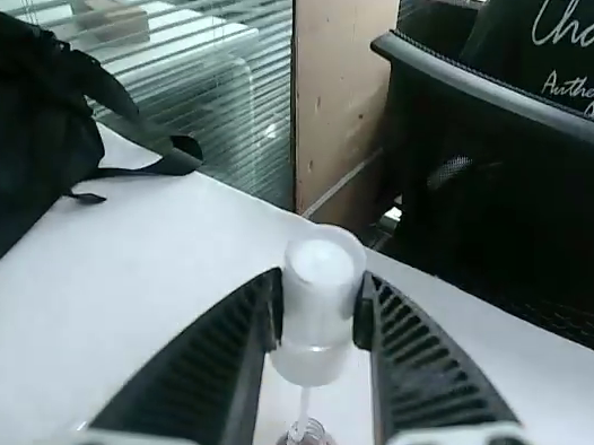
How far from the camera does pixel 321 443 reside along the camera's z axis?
25.4 cm

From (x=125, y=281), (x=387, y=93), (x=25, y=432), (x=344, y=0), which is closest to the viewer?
(x=25, y=432)

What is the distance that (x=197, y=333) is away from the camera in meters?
0.110

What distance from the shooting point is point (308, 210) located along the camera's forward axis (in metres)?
1.312

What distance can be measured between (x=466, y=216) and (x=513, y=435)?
544 mm

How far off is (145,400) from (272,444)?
1.016 feet

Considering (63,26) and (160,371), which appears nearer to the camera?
(160,371)

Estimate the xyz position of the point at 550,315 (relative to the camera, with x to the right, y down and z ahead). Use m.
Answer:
(0.281, 0.104, 0.549)

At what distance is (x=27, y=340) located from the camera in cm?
44.3

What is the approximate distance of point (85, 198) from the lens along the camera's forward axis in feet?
1.901

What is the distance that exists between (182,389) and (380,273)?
422mm

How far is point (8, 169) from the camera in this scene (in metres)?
0.540

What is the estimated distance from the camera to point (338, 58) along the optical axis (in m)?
1.162

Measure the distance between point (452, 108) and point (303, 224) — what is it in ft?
0.653

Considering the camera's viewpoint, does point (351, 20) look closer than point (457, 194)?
No

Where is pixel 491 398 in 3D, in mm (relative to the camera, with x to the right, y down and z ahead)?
(35, 31, 89)

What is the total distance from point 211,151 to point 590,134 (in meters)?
0.730

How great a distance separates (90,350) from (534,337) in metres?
0.382

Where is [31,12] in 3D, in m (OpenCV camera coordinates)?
(-0.330, -0.261, 0.659)

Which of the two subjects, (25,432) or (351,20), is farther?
(351,20)

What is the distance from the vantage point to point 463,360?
100mm

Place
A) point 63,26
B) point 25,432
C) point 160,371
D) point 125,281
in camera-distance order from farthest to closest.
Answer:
1. point 63,26
2. point 125,281
3. point 25,432
4. point 160,371

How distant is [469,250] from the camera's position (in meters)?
0.620
